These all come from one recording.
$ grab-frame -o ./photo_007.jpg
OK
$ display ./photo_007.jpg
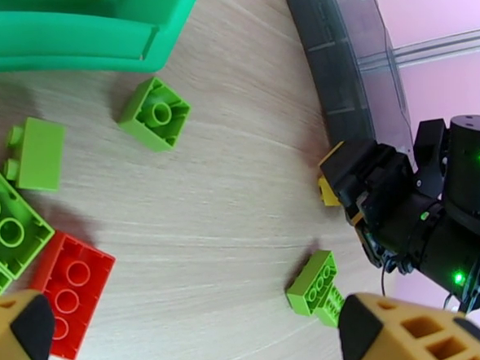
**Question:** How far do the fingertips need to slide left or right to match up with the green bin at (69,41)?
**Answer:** left by 6.0 centimetres

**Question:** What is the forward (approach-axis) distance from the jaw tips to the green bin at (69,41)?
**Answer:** approximately 9.5 centimetres

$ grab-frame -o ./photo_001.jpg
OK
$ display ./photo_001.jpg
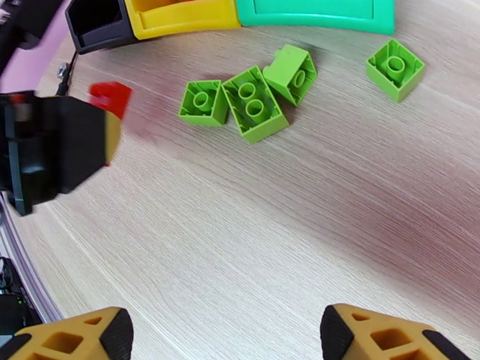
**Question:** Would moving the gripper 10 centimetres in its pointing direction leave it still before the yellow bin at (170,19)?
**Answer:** yes

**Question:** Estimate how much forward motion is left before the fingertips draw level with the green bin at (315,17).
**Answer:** approximately 15.5 centimetres

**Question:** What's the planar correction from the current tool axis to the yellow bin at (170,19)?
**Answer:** left by 4.9 centimetres, then up by 10.2 centimetres

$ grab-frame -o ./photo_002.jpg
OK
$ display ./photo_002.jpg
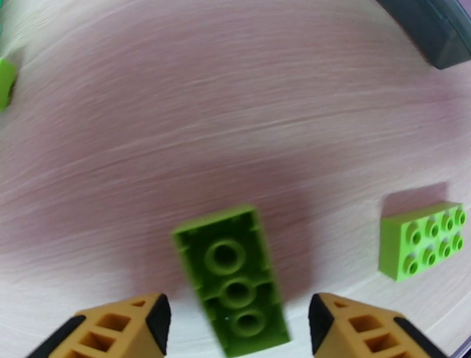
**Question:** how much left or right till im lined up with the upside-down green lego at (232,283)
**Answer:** left by 0.4 centimetres

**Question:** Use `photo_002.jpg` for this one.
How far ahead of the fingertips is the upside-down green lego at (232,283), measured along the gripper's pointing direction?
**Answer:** approximately 0.6 centimetres

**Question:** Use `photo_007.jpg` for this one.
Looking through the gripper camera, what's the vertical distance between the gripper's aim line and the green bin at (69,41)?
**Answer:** up by 6.1 centimetres

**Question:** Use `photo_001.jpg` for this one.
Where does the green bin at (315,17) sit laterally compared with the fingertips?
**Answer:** right by 6.4 centimetres

